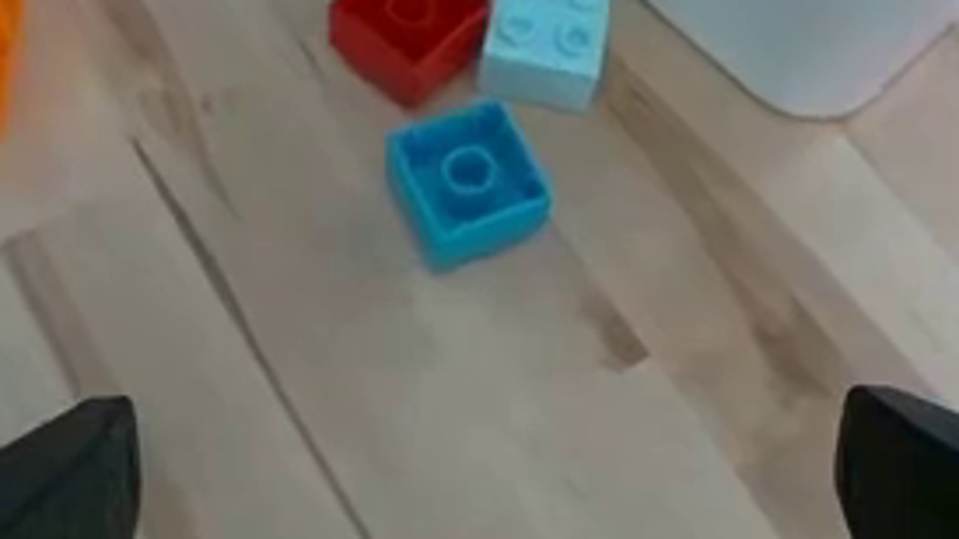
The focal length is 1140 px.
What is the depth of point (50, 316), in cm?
28.8
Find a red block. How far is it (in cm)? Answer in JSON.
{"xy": [407, 12], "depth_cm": 31.3}
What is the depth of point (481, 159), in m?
0.289
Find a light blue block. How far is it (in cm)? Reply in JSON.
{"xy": [470, 183], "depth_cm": 29.4}
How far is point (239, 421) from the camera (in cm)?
28.0
